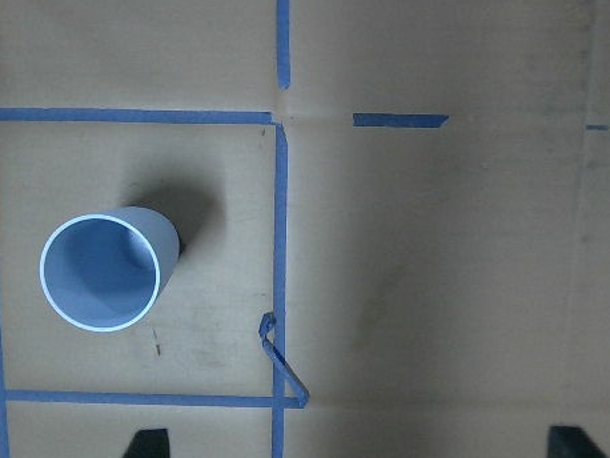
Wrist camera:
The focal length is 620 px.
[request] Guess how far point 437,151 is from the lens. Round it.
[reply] 19 in
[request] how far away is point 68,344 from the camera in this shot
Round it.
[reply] 21 in
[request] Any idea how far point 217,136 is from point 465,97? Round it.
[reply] 8 in
